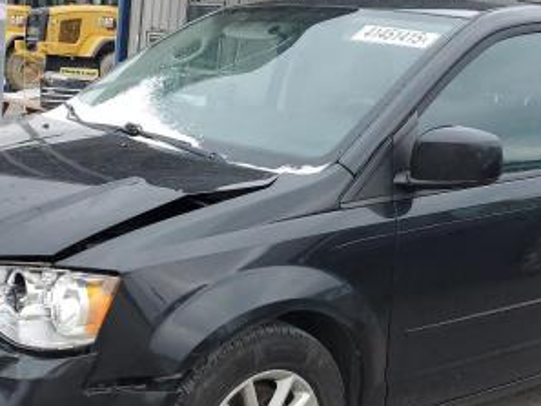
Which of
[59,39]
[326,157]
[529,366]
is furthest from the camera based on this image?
[59,39]

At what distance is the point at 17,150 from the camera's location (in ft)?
11.1

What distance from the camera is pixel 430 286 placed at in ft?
10.8

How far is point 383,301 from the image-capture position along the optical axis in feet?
10.4

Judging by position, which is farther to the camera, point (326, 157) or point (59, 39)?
point (59, 39)

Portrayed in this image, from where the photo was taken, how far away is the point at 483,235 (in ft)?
11.3

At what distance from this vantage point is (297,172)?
3090mm

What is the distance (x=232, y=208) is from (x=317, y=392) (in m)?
0.67

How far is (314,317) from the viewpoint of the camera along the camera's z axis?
3.02 m

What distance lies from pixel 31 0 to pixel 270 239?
914 inches

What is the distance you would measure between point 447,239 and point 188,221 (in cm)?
103

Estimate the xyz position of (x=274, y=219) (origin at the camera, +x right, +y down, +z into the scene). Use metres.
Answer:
(0.01, 0.05, 2.90)

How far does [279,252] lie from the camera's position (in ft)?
9.42

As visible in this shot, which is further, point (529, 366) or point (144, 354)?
point (529, 366)

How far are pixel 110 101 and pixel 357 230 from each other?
1460mm

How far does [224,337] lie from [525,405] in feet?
7.83

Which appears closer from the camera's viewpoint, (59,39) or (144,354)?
(144,354)

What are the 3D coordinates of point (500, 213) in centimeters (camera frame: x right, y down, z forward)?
(84, 4, 350)

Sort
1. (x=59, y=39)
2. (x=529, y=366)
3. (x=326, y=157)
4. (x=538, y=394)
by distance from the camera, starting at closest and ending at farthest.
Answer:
(x=326, y=157) → (x=529, y=366) → (x=538, y=394) → (x=59, y=39)

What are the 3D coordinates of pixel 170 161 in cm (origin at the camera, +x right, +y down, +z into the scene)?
(-33, -14, 321)

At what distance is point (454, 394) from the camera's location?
3.54 m

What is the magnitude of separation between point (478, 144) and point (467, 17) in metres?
0.69

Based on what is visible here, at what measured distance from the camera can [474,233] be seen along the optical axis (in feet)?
11.2
